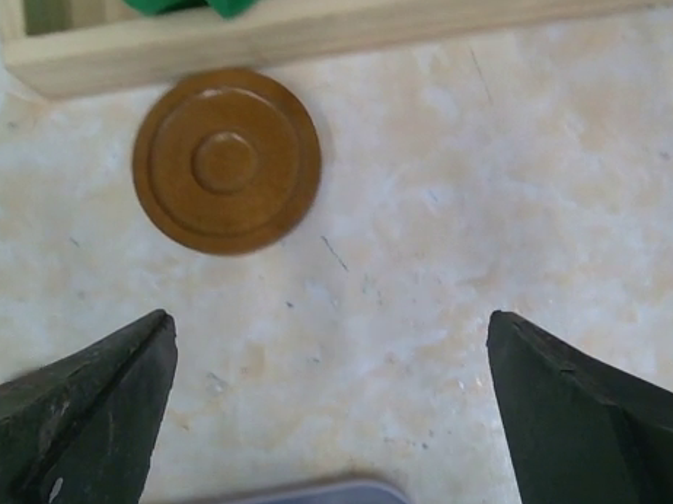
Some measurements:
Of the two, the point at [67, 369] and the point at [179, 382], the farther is the point at [179, 382].
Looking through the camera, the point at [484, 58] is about 33.9 centimeters away.
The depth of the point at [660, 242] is 32.3 centimeters.
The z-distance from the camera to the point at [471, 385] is 31.8 centimeters.
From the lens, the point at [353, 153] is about 33.6 centimeters away.
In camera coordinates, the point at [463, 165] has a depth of 33.2 centimeters.
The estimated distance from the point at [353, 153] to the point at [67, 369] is 25.2 centimeters.
